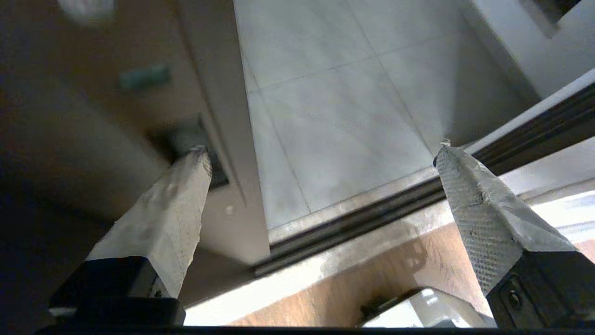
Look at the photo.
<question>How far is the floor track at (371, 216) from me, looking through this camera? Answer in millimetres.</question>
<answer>1288 millimetres</answer>
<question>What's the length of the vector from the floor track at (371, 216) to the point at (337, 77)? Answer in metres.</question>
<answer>0.696 metres</answer>
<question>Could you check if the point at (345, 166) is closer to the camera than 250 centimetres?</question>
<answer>yes</answer>
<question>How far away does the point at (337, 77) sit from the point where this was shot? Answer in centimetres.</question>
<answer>148.7 centimetres</answer>
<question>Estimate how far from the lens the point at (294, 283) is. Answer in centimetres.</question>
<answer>117.2 centimetres</answer>
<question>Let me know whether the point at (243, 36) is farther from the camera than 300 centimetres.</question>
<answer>no</answer>
